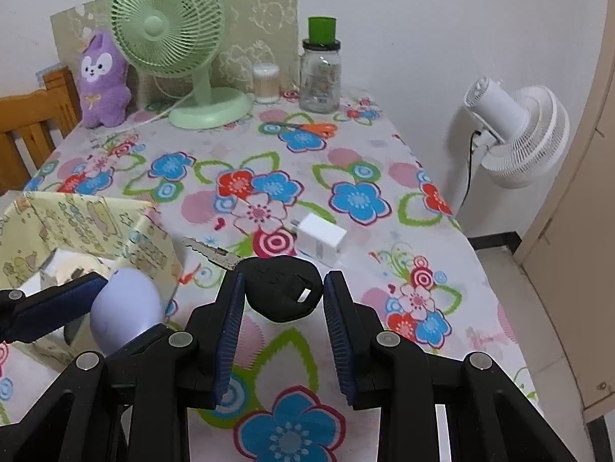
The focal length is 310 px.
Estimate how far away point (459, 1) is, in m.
0.545
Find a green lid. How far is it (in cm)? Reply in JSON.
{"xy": [322, 30], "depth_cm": 49.2}
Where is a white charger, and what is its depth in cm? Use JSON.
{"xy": [321, 244], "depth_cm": 30.2}
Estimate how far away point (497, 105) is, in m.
0.552
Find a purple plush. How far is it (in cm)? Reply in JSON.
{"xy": [102, 78], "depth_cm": 53.7}
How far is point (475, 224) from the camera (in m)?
1.102
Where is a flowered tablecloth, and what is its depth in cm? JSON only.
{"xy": [357, 204], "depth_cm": 38.8}
